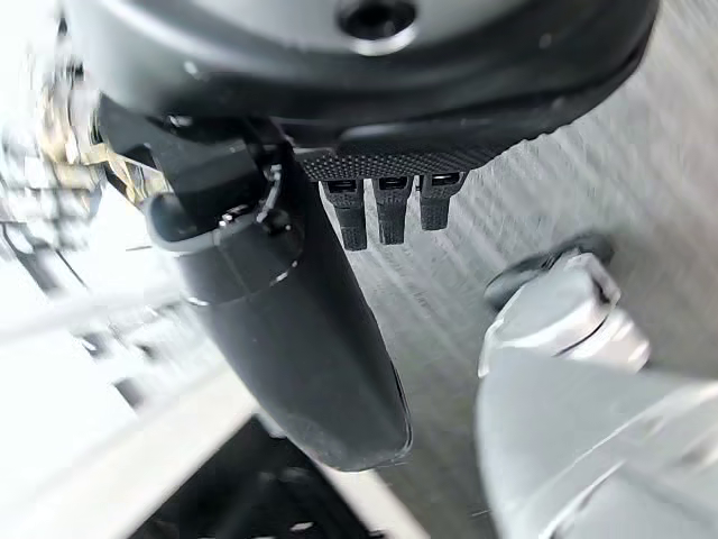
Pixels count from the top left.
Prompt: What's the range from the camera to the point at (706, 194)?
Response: around 45.9 cm

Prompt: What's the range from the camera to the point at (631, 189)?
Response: around 49.2 cm

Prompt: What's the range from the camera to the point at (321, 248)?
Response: around 6.7 cm

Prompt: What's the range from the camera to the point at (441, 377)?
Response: around 65.9 cm

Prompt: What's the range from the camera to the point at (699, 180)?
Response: around 45.9 cm

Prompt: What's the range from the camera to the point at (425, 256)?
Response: around 62.3 cm

